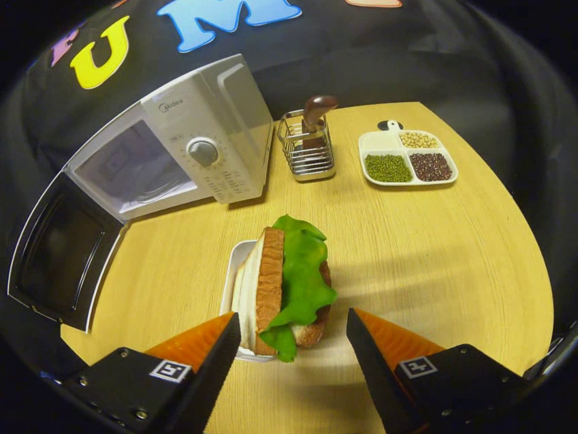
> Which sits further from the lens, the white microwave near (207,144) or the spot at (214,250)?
the spot at (214,250)
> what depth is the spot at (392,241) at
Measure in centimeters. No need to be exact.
26 cm
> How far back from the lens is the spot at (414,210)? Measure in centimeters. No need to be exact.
28 cm
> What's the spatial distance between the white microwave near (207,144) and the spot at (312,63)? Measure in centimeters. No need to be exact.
42 cm
